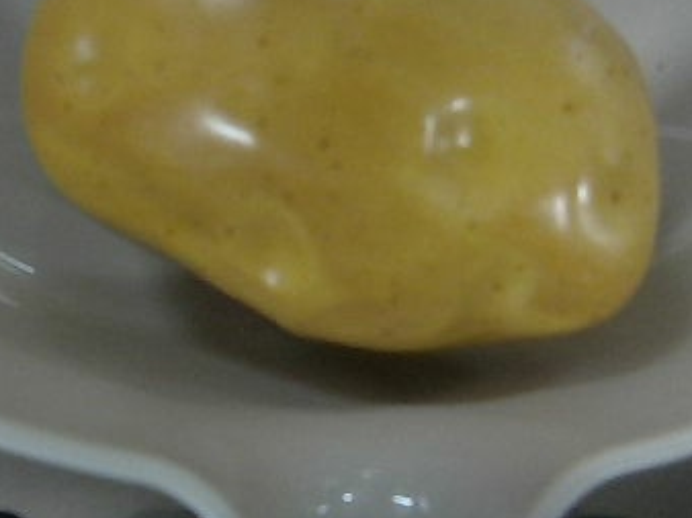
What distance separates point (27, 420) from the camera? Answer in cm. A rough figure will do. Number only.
12

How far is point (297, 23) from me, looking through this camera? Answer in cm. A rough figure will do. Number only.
11

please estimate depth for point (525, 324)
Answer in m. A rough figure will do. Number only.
0.12

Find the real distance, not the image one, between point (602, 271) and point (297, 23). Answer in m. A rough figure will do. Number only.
0.05

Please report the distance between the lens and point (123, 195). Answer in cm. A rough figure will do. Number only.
12

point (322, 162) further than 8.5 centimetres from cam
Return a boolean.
true

